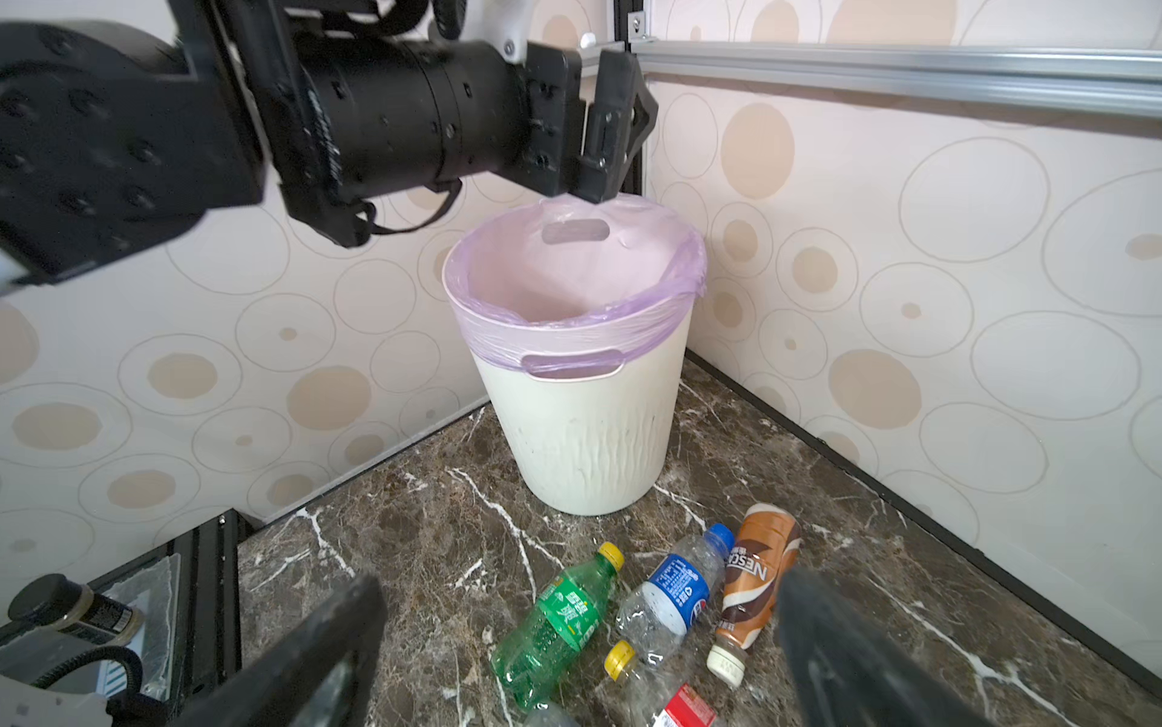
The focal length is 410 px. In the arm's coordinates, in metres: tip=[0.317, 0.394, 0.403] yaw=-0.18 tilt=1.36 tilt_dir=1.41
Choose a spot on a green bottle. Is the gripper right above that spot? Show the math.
Green bottle: pixel (557, 620)
Where the gripper would land: below the image
Offset right in the image ≈ -0.044 m
Offset up in the image ≈ 0.116 m
Image right, in the arm's axes = (cos(yaw), sin(yaw)) = (cos(-0.18), sin(-0.18)) = (0.984, -0.179)
Image up, in the arm's axes = (-sin(yaw), cos(yaw)) = (0.179, 0.984)
Move = offset right × image right + offset up × image up = -0.044 × (0.984, -0.179) + 0.116 × (0.179, 0.984) = (-0.023, 0.122) m
New position = tip + move = (0.317, 0.394) + (-0.023, 0.122) = (0.294, 0.516) m
Distance to move = √((-0.023)² + 0.122²) = 0.124 m
Lined up (within 0.02 m)? 0.124 ≥ 0.02, so no
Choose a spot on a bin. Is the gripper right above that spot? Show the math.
Bin: pixel (590, 428)
Where the gripper would land: below the image
Offset right in the image ≈ -0.001 m
Offset up in the image ≈ 0.231 m
Image right, in the arm's axes = (cos(yaw), sin(yaw)) = (cos(-0.18), sin(-0.18)) = (0.984, -0.179)
Image up, in the arm's axes = (-sin(yaw), cos(yaw)) = (0.179, 0.984)
Move = offset right × image right + offset up × image up = -0.001 × (0.984, -0.179) + 0.231 × (0.179, 0.984) = (0.040, 0.227) m
New position = tip + move = (0.317, 0.394) + (0.040, 0.227) = (0.357, 0.621) m
Distance to move = √(0.040² + 0.227²) = 0.230 m
Lined up (within 0.02 m)? 0.230 ≥ 0.02, so no
